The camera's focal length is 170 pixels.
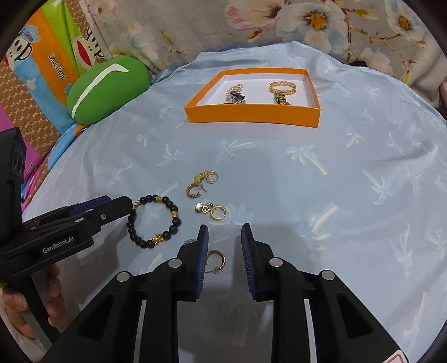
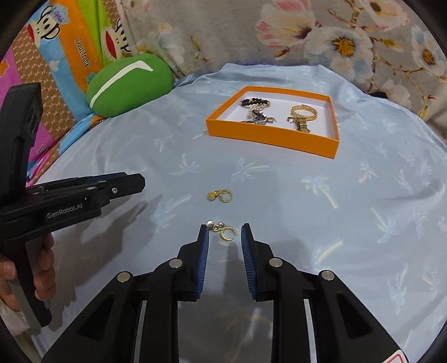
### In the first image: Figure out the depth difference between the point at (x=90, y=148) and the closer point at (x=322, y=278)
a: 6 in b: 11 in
b: 11 in

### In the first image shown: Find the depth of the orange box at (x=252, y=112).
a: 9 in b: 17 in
a: 9 in

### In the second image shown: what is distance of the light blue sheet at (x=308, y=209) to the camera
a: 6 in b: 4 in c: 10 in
a: 6 in

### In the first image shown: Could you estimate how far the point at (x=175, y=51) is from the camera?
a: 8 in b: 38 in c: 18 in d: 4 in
c: 18 in

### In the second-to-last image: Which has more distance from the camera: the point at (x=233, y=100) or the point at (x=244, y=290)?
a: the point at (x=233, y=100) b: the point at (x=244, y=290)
a: the point at (x=233, y=100)

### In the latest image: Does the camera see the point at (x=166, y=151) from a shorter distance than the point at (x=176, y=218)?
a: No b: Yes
a: No

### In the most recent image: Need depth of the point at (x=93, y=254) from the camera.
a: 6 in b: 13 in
a: 6 in

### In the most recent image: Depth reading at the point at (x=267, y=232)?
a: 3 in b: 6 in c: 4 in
b: 6 in

